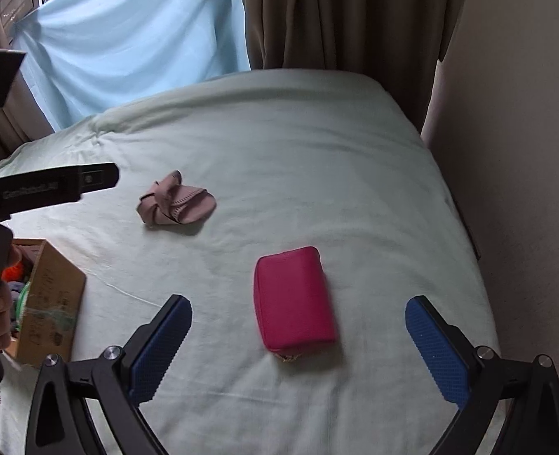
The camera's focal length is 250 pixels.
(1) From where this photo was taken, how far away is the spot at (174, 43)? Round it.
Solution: 67 cm
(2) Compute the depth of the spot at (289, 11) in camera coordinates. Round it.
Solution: 44 cm
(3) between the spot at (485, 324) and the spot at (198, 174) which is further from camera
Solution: The spot at (198, 174)
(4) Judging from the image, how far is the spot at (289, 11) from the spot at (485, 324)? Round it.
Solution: 71 cm
